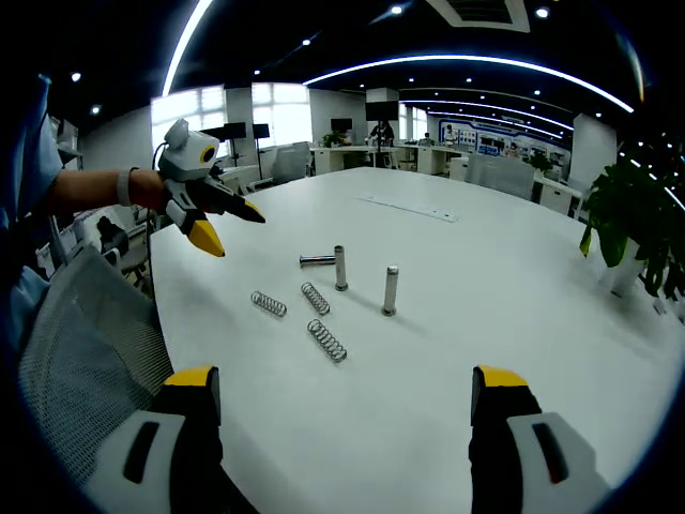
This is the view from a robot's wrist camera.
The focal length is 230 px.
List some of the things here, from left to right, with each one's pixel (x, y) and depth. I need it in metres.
- black monitor: [232, 131], 3.456 m
- black monitor: [260, 131], 3.838 m
- metal spring: [276, 307], 0.259 m
- silver metal pin: [304, 260], 0.344 m
- metal spring: [308, 289], 0.286 m
- metal spring: [322, 335], 0.220 m
- white desk: [326, 160], 3.627 m
- green potted plant: [334, 137], 3.852 m
- silver metal pin: [341, 285], 0.293 m
- black monitor: [343, 124], 5.035 m
- white desk: [346, 331], 0.235 m
- black monitor: [377, 110], 2.991 m
- silver metal pin: [389, 308], 0.251 m
- white ruler: [438, 214], 0.530 m
- gray mesh chair: [514, 177], 0.984 m

